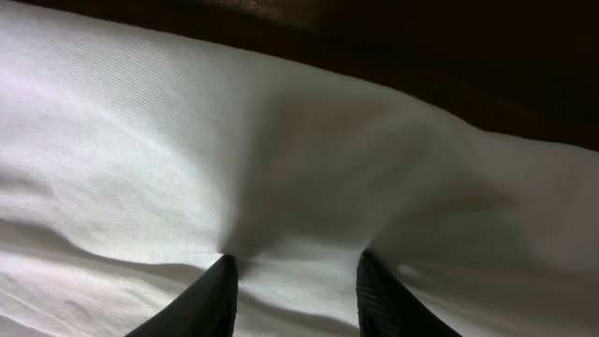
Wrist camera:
Give a pixel on the cloth, and its distance along the optical axis in centimetres.
(280, 140), 8 centimetres
